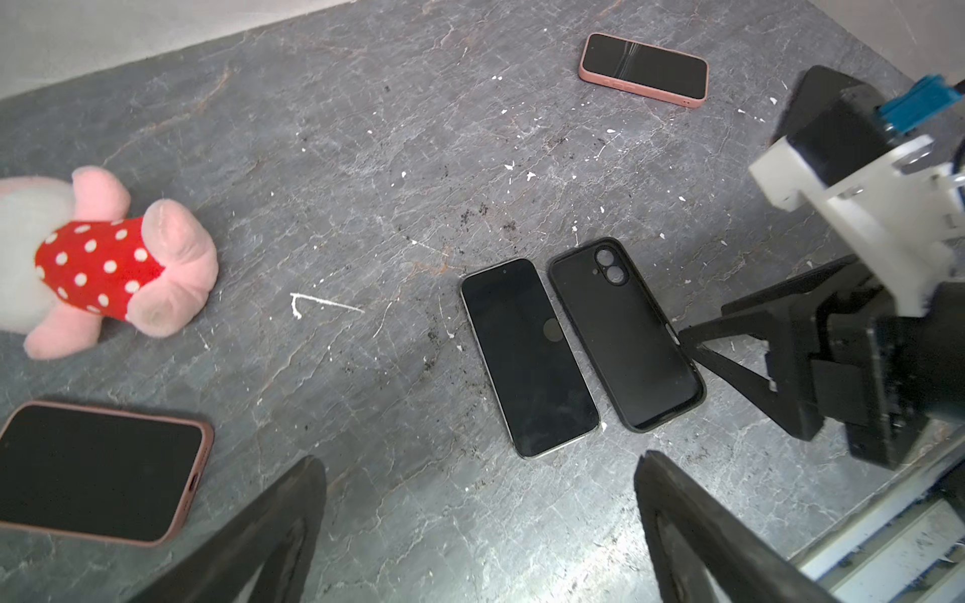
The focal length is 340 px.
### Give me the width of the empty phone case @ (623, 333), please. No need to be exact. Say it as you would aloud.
eight centimetres

